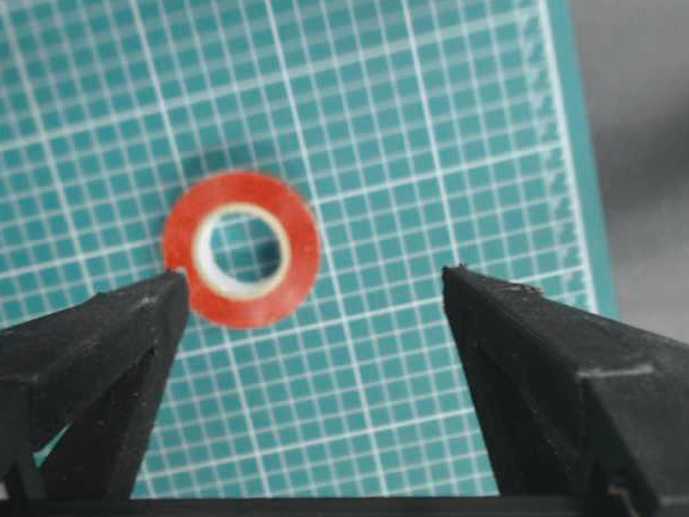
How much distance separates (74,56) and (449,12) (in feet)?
0.482

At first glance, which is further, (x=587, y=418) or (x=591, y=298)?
(x=591, y=298)

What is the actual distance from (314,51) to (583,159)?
112mm

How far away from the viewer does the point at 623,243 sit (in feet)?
0.946

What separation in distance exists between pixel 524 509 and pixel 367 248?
204 mm

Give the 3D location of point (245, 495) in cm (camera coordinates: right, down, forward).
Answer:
(-4.3, 10.3, 30.9)

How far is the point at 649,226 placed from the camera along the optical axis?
0.286 metres

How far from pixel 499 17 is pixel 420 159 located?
0.198 ft

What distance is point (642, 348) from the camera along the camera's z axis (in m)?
0.104

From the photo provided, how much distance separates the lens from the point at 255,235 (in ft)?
0.941

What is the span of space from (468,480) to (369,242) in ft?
0.363

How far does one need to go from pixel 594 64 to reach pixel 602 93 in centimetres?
1.1

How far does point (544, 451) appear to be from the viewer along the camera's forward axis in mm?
126

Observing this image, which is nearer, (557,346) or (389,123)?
(557,346)

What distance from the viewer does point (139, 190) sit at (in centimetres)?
28.6

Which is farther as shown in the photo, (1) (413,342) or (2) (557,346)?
(1) (413,342)

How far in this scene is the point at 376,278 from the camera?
28.9 cm

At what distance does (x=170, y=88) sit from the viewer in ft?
0.911

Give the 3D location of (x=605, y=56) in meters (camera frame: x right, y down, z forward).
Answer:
(0.099, -0.077, 0.270)

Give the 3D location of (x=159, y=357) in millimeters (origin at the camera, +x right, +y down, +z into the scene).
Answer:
(-38, 20, 144)

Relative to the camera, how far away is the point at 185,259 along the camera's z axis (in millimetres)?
281
